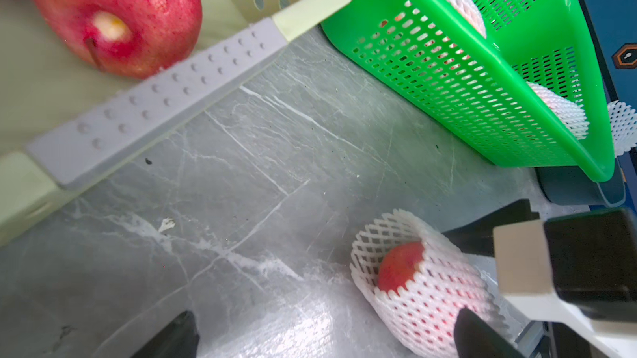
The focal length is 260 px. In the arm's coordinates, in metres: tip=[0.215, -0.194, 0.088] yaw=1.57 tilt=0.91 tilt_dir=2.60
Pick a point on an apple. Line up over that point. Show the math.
Apple: pixel (400, 265)
Going straight down, the gripper lands at: (257, 297)
Error right in the image: about 0.069 m
Error up in the image: about 0.017 m
Image right, in the arm's axes = (cos(yaw), sin(yaw)) = (cos(1.57), sin(1.57)) = (0.001, 1.000)
Image up, in the arm's axes = (-sin(yaw), cos(yaw)) = (-1.000, 0.001)
Move = error right * image right + error up * image up = 0.069 * (0.001, 1.000) + 0.017 * (-1.000, 0.001) = (-0.017, 0.069) m
Goal = tip + move = (0.215, -0.194) + (-0.017, 0.069) = (0.198, -0.125) m
Length of the move = sqrt((-0.017)^2 + 0.069^2) = 0.071 m
Already lined up (within 0.02 m)? 0.071 >= 0.02, so no
